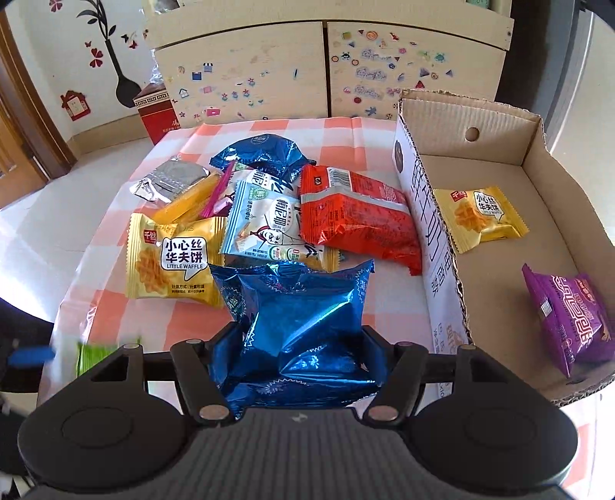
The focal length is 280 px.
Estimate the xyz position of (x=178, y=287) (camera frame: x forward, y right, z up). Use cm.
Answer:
(19.7, -8.8, -1.8)

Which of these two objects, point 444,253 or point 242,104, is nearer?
point 444,253

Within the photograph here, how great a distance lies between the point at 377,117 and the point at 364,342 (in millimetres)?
388

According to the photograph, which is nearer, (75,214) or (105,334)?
(105,334)

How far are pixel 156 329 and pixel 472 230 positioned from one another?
28.1cm

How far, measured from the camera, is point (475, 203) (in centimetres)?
21.9

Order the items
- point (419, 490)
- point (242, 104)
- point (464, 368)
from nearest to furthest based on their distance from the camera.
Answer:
1. point (419, 490)
2. point (464, 368)
3. point (242, 104)

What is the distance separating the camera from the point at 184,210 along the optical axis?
226 mm

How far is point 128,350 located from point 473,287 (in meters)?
0.232

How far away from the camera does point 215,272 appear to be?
0.138 m

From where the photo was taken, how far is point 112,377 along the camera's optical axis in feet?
0.229

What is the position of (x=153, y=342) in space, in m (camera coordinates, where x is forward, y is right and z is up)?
(0.211, -0.121, -0.066)

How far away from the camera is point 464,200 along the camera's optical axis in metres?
0.222

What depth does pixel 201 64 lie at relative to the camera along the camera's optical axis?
335mm

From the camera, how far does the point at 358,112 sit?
1.276 ft

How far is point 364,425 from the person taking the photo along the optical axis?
54 millimetres

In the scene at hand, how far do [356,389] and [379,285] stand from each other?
0.123 metres

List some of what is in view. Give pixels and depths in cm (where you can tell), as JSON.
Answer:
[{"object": "pale blue packet", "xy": [265, 223], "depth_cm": 20.5}, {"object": "cardboard box", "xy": [423, 215], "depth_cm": 20.4}, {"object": "yellow waffle packet", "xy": [481, 215], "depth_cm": 21.1}, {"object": "blue foil packet", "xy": [300, 319], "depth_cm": 11.6}, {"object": "purple packet", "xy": [573, 319]}, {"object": "red packet", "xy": [358, 219], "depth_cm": 20.2}]
